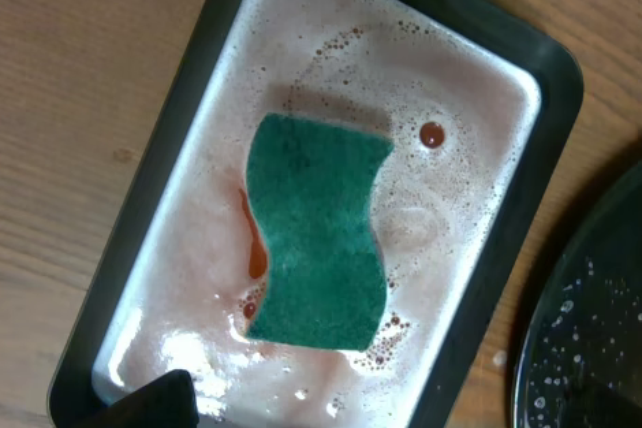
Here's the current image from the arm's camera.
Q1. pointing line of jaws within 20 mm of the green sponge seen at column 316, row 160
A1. no

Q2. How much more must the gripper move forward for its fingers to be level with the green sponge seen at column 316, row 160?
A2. 14.6 cm

